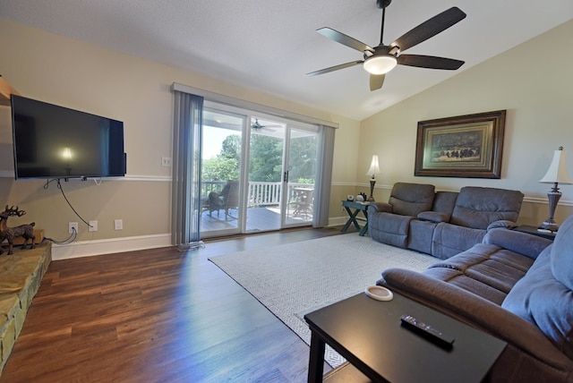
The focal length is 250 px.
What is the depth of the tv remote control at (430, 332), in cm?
87.8
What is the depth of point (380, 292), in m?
1.152
